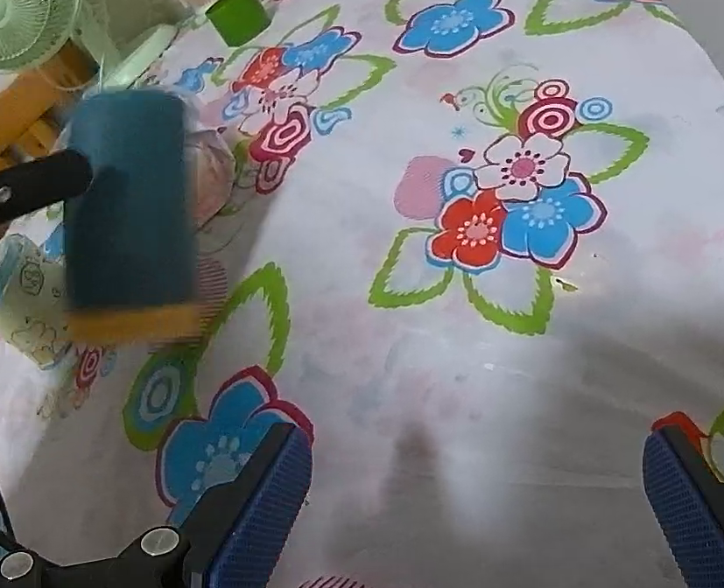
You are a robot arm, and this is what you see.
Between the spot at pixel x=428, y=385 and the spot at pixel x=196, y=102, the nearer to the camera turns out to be the spot at pixel x=428, y=385.
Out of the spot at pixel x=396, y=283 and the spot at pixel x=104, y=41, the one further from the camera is the spot at pixel x=104, y=41.
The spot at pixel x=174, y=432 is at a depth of 23.0 centimeters.
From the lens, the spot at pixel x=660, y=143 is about 18.6 centimeters away.
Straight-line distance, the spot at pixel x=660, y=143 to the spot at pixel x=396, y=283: 12.2 centimeters.
